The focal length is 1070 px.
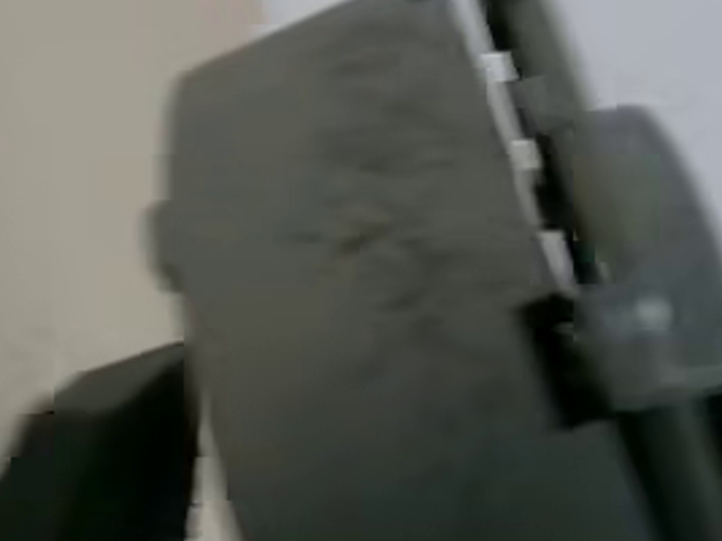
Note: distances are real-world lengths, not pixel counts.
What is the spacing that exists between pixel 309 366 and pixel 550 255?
0.063 feet

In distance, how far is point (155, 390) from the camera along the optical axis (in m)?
0.09

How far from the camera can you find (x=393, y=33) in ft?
0.30

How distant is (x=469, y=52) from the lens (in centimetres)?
8.7

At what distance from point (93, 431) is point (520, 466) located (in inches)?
1.30

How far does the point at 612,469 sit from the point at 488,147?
0.086 feet

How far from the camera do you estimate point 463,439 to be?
7.2cm

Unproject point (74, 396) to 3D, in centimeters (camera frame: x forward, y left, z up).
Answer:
(9.2, 2.4, -1.1)

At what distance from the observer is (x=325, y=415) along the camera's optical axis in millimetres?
75

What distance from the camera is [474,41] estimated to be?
8.9cm

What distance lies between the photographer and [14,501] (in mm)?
74

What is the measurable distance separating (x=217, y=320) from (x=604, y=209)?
0.099ft

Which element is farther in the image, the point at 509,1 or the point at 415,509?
the point at 509,1

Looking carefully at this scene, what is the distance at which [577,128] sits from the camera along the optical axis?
0.279ft

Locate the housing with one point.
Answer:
(425, 447)

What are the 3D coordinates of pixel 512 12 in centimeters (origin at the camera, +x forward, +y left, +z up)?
(9.5, -1.4, 2.3)
